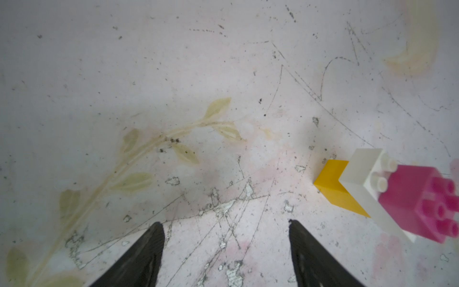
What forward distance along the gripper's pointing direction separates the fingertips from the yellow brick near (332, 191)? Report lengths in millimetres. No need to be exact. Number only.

51

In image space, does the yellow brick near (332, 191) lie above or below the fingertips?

above

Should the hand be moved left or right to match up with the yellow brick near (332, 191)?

right

